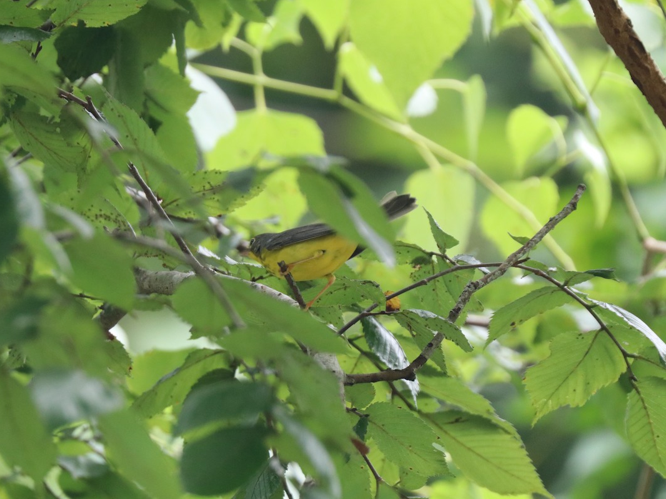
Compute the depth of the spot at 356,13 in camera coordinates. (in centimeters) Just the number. 91.3
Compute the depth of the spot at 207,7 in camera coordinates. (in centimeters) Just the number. 94.7
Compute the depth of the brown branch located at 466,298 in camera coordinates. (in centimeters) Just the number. 79.0
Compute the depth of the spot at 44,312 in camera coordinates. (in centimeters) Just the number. 60.0
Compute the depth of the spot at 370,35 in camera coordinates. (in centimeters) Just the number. 91.1
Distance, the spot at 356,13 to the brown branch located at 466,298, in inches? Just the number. 10.7
